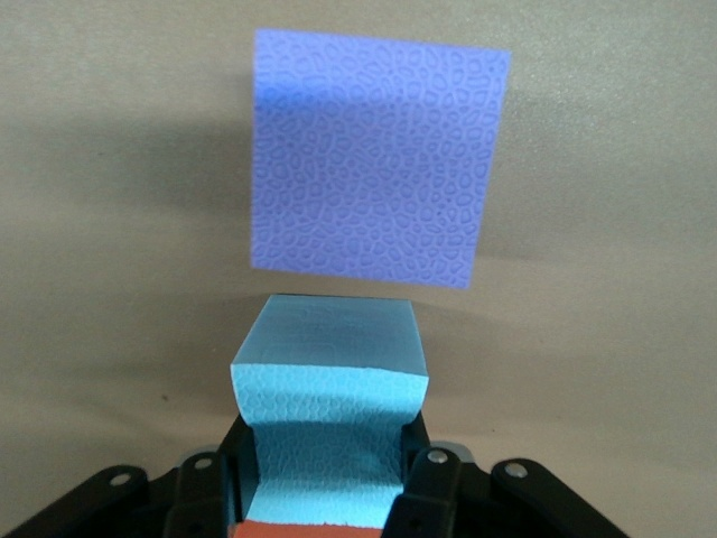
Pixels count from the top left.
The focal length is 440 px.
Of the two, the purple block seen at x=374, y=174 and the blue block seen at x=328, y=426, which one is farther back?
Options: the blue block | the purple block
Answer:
the purple block
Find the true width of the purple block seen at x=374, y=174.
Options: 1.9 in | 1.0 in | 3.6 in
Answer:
3.6 in
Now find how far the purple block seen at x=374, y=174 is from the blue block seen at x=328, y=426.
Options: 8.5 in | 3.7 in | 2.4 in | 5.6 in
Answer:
3.7 in
